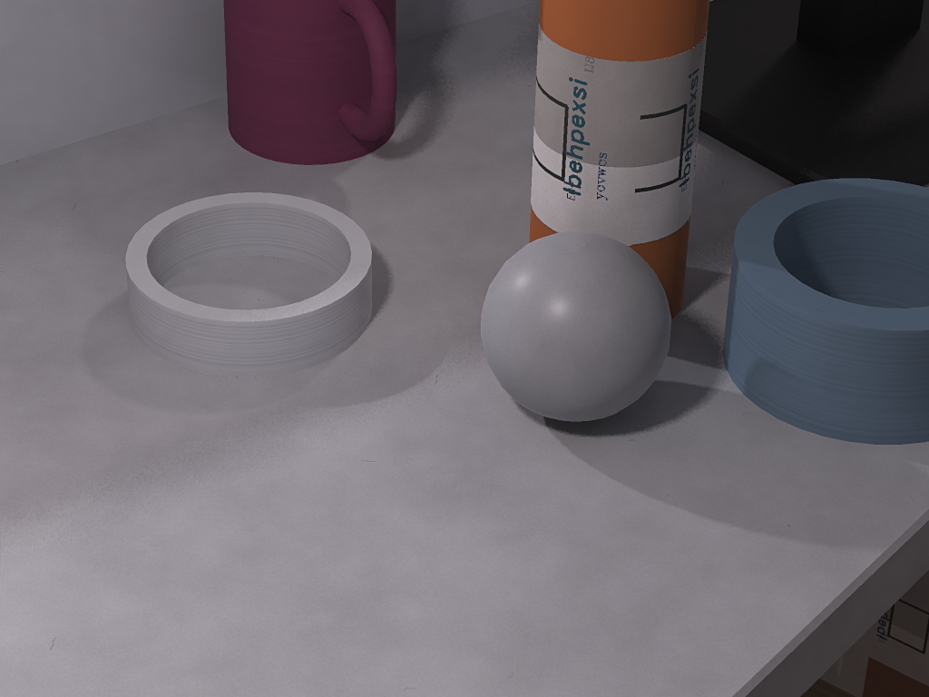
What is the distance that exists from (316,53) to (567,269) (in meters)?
0.205

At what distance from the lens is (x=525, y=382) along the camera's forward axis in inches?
31.47

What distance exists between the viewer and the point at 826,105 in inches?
39.76

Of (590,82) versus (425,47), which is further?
(425,47)

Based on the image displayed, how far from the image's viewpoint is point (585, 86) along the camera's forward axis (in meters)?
0.819

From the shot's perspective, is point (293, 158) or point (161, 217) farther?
point (293, 158)

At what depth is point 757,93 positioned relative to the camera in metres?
1.017

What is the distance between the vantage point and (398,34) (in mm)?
1069

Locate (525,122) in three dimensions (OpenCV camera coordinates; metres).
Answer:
(0.026, -0.098, 1.012)

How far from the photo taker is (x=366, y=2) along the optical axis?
92.5cm

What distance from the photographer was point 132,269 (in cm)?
86.2

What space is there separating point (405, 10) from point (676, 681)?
0.441 m

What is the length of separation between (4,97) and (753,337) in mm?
332

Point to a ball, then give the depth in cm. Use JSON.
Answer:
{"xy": [576, 326], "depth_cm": 78.6}

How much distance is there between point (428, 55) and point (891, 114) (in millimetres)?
210

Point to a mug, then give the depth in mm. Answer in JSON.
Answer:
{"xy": [310, 77], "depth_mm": 954}

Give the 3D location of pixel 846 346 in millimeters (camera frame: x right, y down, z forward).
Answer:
(131, -1, 802)

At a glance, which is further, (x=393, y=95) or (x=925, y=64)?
(x=925, y=64)

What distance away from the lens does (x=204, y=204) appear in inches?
35.48
